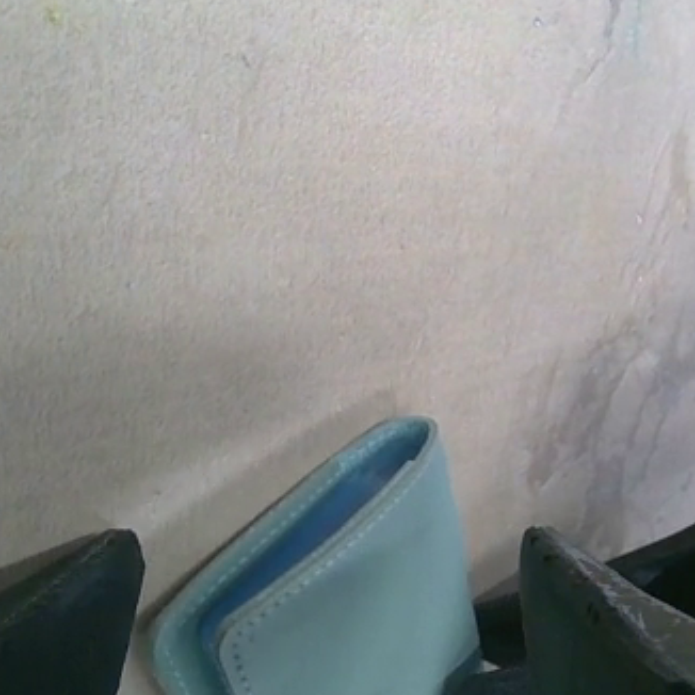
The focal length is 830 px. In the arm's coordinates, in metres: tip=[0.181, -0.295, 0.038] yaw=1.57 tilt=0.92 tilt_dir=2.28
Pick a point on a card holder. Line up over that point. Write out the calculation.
Card holder: at (310, 655)
Spot straight below the gripper: (226, 502)
Gap right in the image ≈ 0.004 m
Gap up in the image ≈ -0.027 m
Image right, in the arm's axes = (cos(yaw), sin(yaw)) = (cos(1.57), sin(1.57)) = (0.001, 1.000)
Image up, in the arm's axes = (-sin(yaw), cos(yaw)) = (-1.000, 0.001)
Move = gap right * image right + gap up * image up = 0.004 * (0.001, 1.000) + (-0.027) * (-1.000, 0.001) = (0.027, 0.004) m
Goal = tip + move = (0.181, -0.295) + (0.027, 0.004) = (0.208, -0.291) m
Distance to move = sqrt(0.027^2 + 0.004^2) = 0.027 m
Lined up to begin with (within 0.02 m)? 0.027 >= 0.02, so no
